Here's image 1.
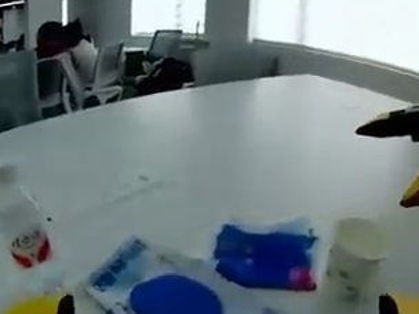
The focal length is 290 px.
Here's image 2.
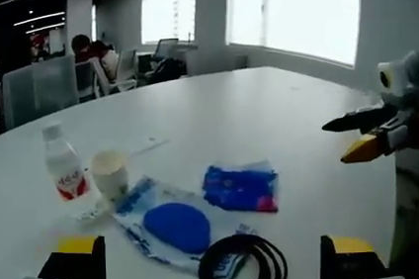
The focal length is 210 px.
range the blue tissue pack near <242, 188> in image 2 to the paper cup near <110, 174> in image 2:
22.7 cm
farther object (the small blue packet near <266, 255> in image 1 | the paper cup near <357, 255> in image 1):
The small blue packet
